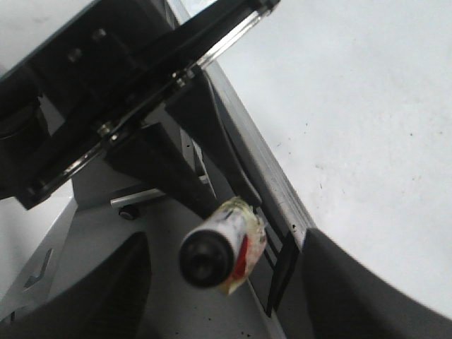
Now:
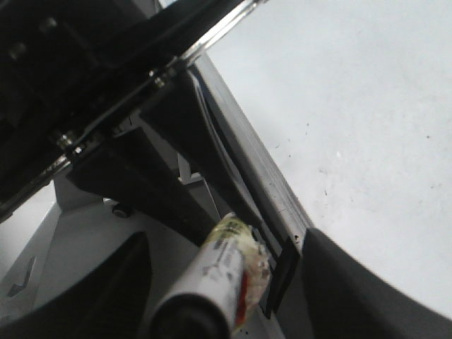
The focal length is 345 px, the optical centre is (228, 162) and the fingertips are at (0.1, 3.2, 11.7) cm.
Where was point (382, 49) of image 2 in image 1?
[374, 56]
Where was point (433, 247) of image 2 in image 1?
[413, 232]
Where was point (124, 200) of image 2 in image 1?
[149, 180]
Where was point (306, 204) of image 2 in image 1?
[303, 196]
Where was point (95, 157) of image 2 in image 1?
[128, 143]
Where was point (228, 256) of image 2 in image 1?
[234, 217]
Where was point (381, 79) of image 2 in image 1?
[372, 83]
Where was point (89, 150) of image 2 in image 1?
[122, 138]
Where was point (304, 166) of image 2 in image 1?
[302, 162]
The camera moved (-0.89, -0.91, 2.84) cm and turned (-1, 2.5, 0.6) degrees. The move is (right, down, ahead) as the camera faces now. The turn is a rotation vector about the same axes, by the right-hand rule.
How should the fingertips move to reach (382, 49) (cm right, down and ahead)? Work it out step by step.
In image 1: (374, 56)
Lens distortion: small
Corrected for the turn = (374, 56) rotated by (1, -2.5, -0.6) degrees = (356, 50)
Shift in x = 356 − 382 = -26 px
Pixels from centre = 356 − 228 = 128 px
Depth = (focal length × move right − pixels from centre × move ahead) ÷ shift = (345 × (-0.89) − 128 × 2.84) ÷ (-26) = (-307.05 − 363.52) ÷ (-26) = -670.57 ÷ (-26) = 25.8 cm
Right of the camera ≈ 11.4 cm
Down from the camera ≈ -8.3 cm
From the fingertips = (right, down, depth) − fingertips = (11.4, -8.3, 25.8) − (0.1, 3.2, 11.7) = (11.3, -11.5, 14.1) cm
Would closing now pinch that exact spot? no
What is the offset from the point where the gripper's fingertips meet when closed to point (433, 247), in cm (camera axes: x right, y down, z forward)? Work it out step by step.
In image 1: (413, 232)
Lens distortion: small
Corrected for the turn = (413, 232) rotated by (1, -2.5, -0.6) degrees = (394, 222)
Shift in x = 394 − 433 = -39 px
Pixels from centre = 394 − 228 = 166 px
Depth = (focal length × move right − pixels from centre × move ahead) ÷ shift = (345 × (-0.89) − 166 × 2.84) ÷ (-39) = (-307.05 − 471.44) ÷ (-39) = -778.49 ÷ (-39) = 20.0 cm
Right of the camera = (x − centre x) × depth ÷ focal length = (433 − 228) × 20.0 ÷ 345 = 11.9 cm
Down from the camera = (y − centre y) × depth ÷ focal length = (247 − 162) × 20.0 ÷ 345 = 4.9 cm
From the fingertips = (right, down, depth) − fingertips = (11.9, 4.9, 20.0) − (0.1, 3.2, 11.7) = (11.8, 1.7, 8.3) cm
Would closing now pinch that exact spot? no
